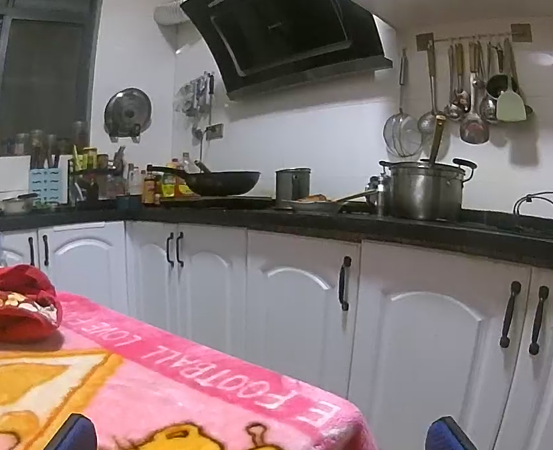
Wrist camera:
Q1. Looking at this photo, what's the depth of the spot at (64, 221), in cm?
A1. Approx. 157.5 centimeters.

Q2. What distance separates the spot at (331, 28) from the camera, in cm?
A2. Approx. 145.4 centimeters.

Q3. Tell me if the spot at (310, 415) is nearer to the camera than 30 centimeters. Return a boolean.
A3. False

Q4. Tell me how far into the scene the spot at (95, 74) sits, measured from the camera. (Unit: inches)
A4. Approx. 85.4 inches.

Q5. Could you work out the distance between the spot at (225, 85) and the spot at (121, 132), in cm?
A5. Approx. 73.7 centimeters.

